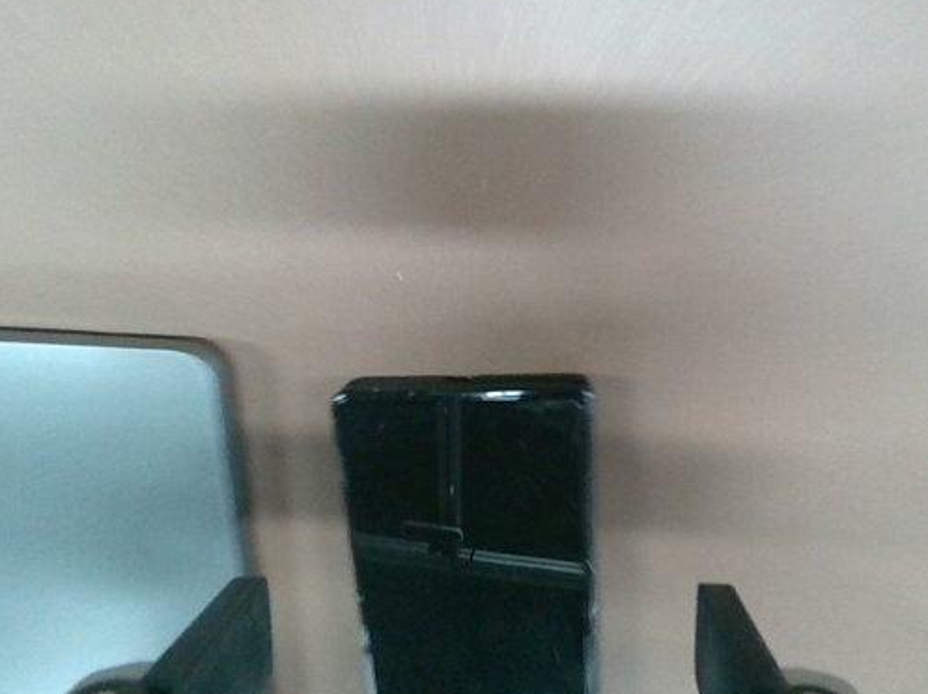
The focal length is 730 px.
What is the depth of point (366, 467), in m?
0.190
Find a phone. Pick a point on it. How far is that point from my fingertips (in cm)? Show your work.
Where the fingertips would meet: pixel (491, 599), depth ≈ 16.4 cm
Phone: pixel (465, 469), depth ≈ 18.8 cm
Ahead = object depth - fingertip depth = 18.8 - 16.4 = 2.4 cm
Right of the fingertips ≈ -0.8 cm
Down from the fingertips ≈ -2.5 cm
Total distance = √(ahead² + right² + down²) = √(2.4² + (-0.8)² + (-2.5)²) = 3.6 cm
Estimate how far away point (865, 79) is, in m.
0.166
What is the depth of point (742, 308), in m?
0.185
